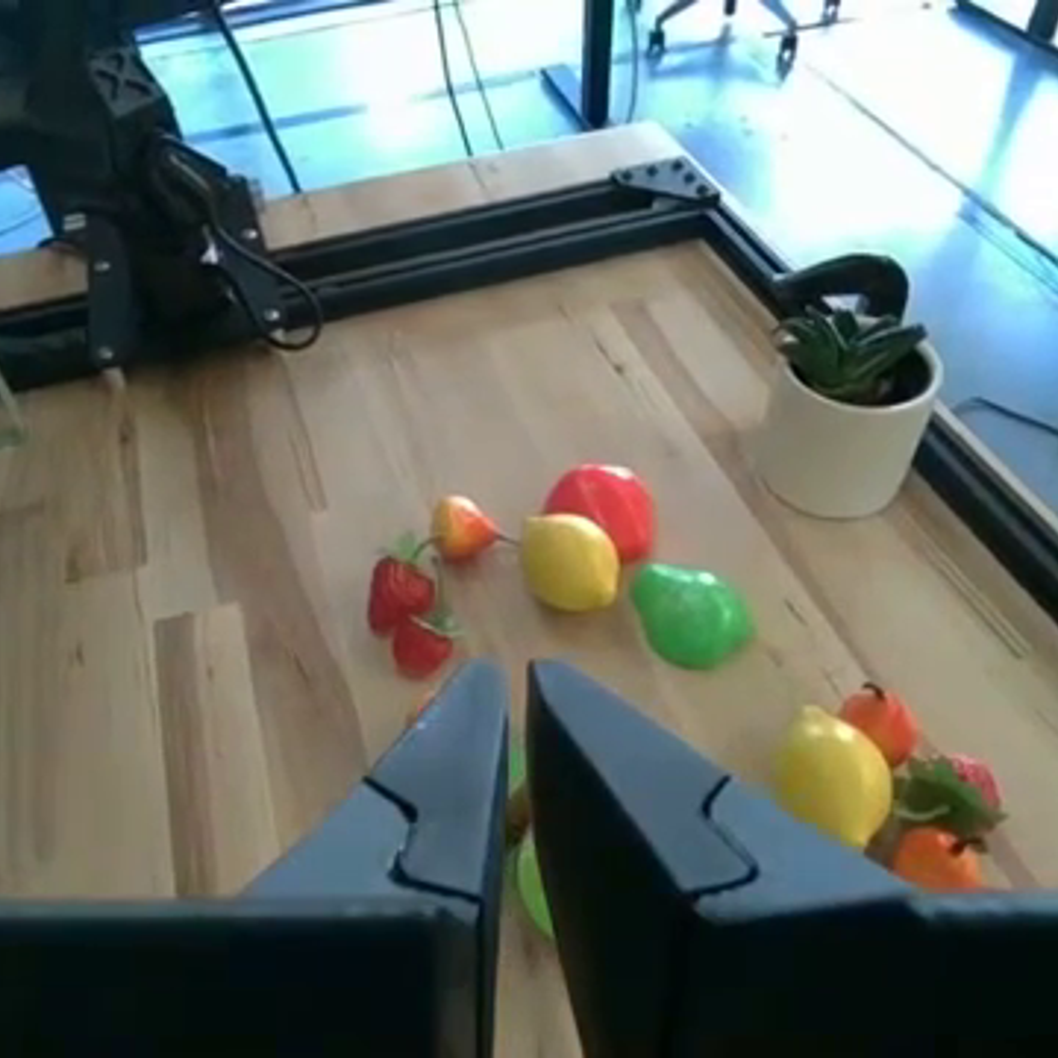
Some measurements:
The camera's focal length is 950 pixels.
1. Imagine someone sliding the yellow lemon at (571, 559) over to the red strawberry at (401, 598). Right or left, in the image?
Left.
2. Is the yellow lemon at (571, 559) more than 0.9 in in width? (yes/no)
Yes.
